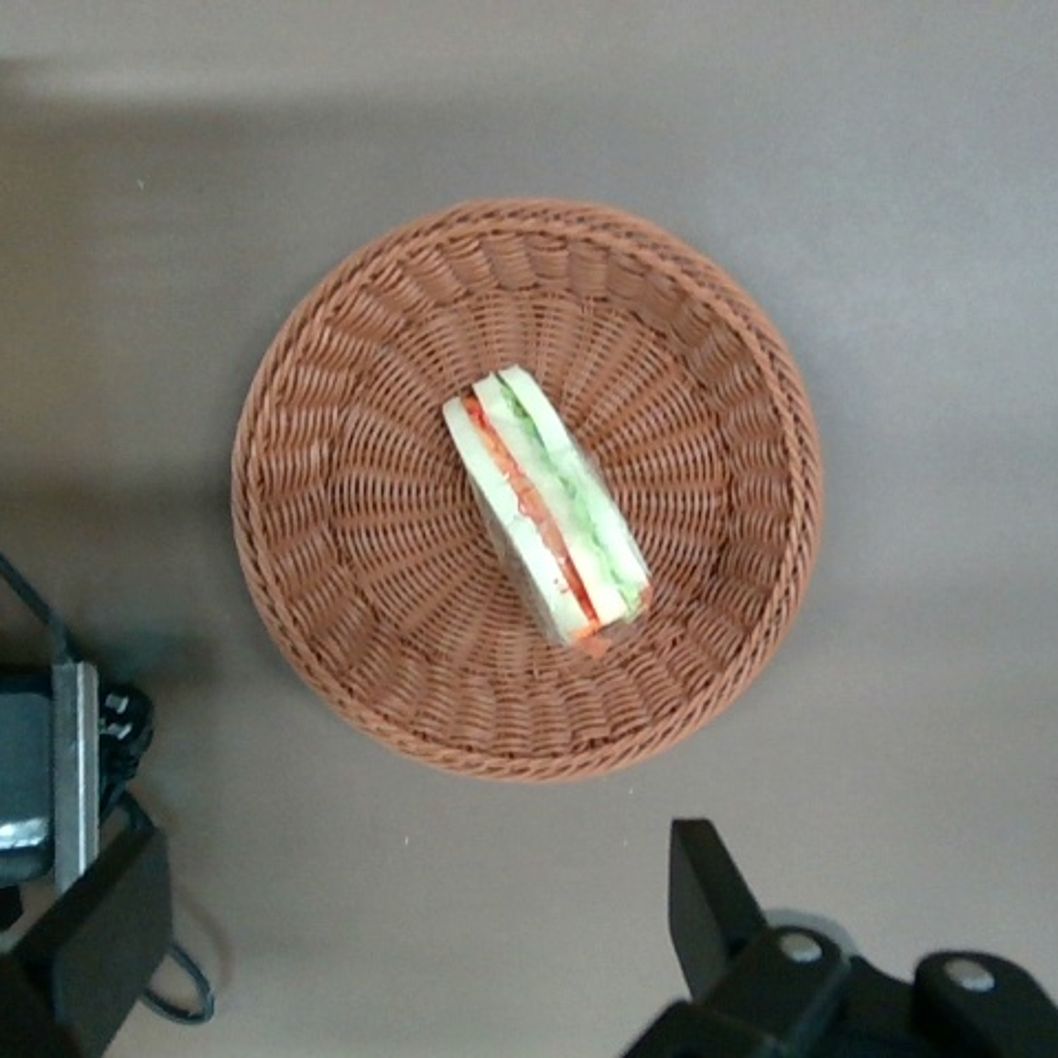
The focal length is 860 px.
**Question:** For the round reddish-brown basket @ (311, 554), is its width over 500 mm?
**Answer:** nope

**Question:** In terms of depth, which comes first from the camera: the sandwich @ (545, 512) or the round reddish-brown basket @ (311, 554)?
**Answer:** sandwich

